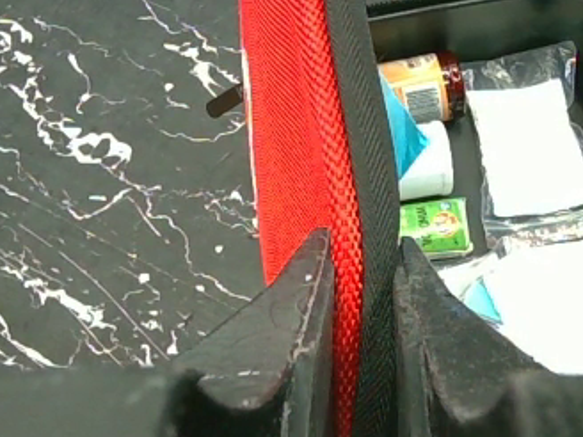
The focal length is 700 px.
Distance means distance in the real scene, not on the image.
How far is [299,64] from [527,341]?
281mm

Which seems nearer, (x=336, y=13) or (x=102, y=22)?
(x=336, y=13)

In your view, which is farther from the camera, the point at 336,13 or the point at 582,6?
the point at 582,6

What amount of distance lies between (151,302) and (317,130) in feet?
1.096

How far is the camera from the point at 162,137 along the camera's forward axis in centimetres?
48.0

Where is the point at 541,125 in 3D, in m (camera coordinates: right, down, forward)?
(0.160, -0.060, 0.430)

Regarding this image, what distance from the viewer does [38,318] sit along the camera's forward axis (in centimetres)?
44.8

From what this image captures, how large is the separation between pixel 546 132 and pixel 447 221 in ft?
0.304

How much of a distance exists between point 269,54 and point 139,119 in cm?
34.8

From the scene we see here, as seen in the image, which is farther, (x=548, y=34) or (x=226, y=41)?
(x=226, y=41)

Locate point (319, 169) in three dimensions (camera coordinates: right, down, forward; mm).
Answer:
(5, -9, 127)

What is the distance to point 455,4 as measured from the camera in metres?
0.401

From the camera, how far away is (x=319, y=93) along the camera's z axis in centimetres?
13.0

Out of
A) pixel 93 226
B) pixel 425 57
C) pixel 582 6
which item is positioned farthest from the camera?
pixel 93 226

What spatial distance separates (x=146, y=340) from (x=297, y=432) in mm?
374

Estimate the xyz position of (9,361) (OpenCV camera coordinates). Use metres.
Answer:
(-0.165, 0.084, 0.441)

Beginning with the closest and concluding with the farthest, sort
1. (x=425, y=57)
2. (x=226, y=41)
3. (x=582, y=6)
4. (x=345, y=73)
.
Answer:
1. (x=345, y=73)
2. (x=582, y=6)
3. (x=425, y=57)
4. (x=226, y=41)

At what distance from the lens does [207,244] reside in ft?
1.483

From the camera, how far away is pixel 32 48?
0.516 metres

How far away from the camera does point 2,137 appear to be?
19.42 inches

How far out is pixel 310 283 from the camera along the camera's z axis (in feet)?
0.371

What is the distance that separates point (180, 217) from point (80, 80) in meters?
0.130

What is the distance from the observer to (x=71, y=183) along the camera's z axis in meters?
0.476
